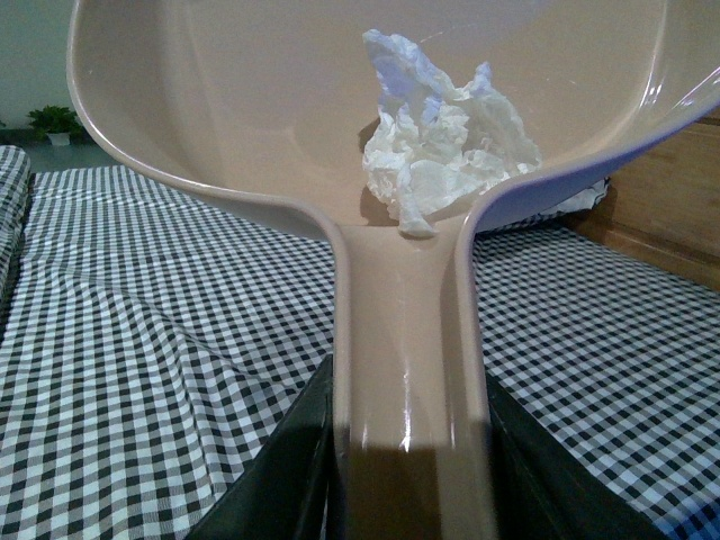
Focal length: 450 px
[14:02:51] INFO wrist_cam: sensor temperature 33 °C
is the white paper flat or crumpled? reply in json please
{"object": "white paper", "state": "crumpled"}
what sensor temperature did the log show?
33 °c
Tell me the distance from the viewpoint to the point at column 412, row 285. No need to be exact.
Roughly 10 cm.
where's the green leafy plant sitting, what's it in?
the green plant is in a white pot.
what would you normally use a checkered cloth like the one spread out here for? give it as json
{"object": "checkered cloth", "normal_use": "covering a surface such as a bed or table"}
